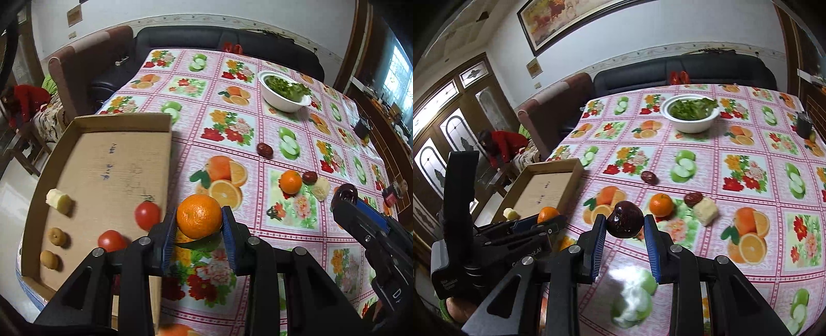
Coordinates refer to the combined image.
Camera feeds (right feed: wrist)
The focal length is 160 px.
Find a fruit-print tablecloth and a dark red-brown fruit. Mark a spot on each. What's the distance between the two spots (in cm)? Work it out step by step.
Fruit-print tablecloth: at (748, 181), depth ≈ 21.8 cm
Dark red-brown fruit: at (625, 222), depth ≈ 11.9 cm
Offset across the image ≈ 22.2 cm
Depth offset = 21.8 − 11.9 = 9.9 cm
Distance = √(offset across the image² + depth offset²) = √(22.2² + 9.9²) = 24.3 cm
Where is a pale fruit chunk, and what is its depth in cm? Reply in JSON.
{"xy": [705, 210], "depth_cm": 19.3}
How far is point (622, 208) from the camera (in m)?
0.12
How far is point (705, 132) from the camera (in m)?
0.34
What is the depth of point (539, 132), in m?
1.26
